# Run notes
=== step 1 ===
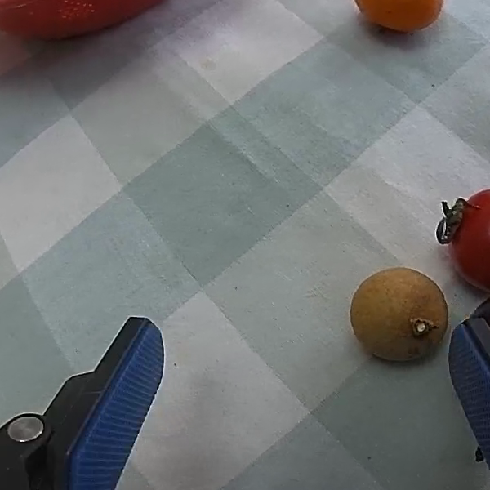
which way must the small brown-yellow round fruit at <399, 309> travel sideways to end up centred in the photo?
Left
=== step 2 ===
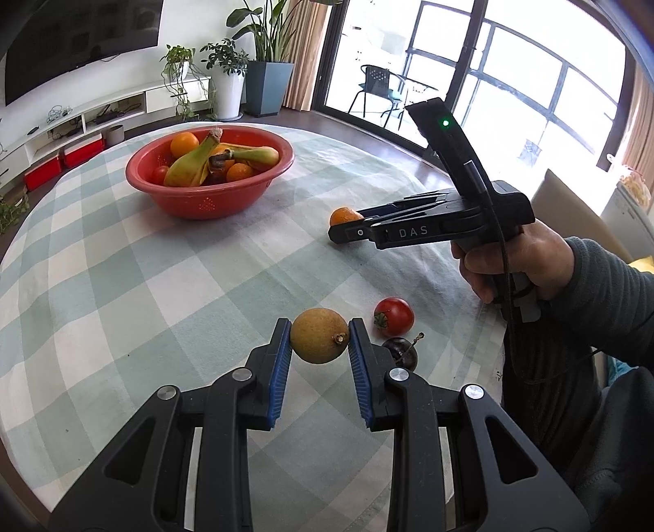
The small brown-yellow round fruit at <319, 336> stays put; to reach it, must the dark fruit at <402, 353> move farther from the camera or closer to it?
Closer
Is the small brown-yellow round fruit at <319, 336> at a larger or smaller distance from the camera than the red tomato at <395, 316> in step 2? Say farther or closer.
Closer
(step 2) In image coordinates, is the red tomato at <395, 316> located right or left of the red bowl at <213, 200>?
Right
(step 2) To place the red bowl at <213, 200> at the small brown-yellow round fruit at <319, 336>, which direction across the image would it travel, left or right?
Right
